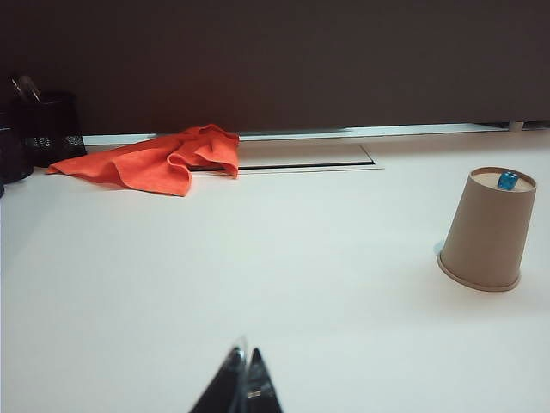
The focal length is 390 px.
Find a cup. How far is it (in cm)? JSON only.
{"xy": [486, 231], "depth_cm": 33.2}
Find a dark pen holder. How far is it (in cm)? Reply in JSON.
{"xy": [48, 126], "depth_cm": 59.1}
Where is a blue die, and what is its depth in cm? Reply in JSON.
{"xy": [509, 181], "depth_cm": 32.6}
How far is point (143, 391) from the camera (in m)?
0.263
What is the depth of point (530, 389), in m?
0.261
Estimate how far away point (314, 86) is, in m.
0.665
